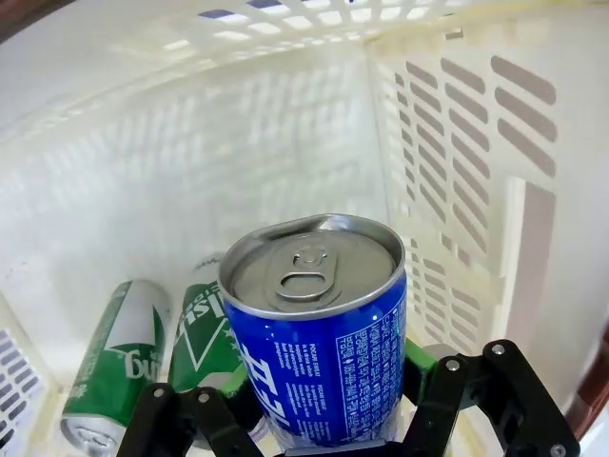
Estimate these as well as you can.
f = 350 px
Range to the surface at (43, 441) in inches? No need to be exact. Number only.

8

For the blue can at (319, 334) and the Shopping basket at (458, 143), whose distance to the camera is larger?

Shopping basket

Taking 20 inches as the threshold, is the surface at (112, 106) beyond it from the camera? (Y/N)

N.

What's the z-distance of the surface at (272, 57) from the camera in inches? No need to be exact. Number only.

8

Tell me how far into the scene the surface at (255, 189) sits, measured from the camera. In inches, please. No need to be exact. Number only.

9

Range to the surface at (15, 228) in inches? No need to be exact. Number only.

8

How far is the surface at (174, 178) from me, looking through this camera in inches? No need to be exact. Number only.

9

